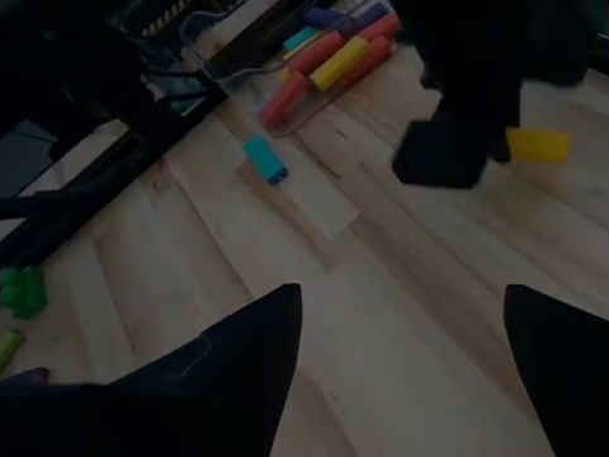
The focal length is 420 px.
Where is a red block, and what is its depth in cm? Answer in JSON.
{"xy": [292, 90], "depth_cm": 50.4}
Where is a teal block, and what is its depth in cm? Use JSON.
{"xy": [264, 159], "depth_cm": 47.4}
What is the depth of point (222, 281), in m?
0.430
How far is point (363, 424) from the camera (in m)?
0.317
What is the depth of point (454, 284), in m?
0.342
